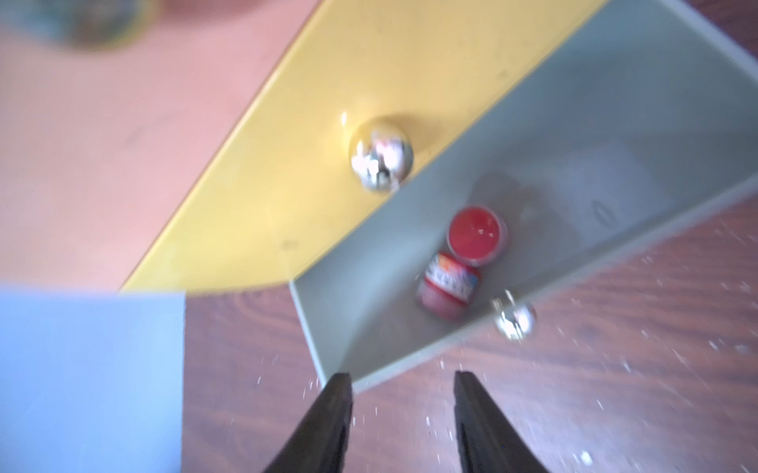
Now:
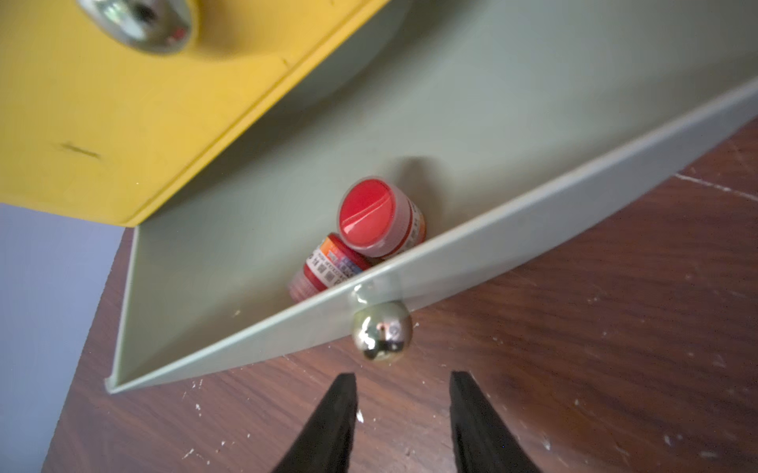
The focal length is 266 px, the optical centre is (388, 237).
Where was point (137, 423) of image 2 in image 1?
[265, 423]
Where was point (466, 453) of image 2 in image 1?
on the gripper
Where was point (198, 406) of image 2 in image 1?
hidden
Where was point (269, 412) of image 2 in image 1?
[389, 390]
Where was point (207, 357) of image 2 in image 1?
[401, 364]
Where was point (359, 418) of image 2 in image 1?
hidden
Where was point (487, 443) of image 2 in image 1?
on the gripper
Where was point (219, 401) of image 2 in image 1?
hidden
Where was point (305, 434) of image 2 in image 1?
on the gripper
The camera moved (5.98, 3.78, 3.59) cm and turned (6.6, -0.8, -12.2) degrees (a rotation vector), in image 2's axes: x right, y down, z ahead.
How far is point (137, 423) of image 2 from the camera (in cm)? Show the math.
Same point in image 1: (265, 423)
Lens distortion: small, but non-square pixels can throw off triangulation
Depth by eye ≈ 26.5 cm
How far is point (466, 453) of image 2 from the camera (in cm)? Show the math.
Same point in image 1: it moves with the camera, so can't triangulate
Depth by eye ≈ 7.9 cm
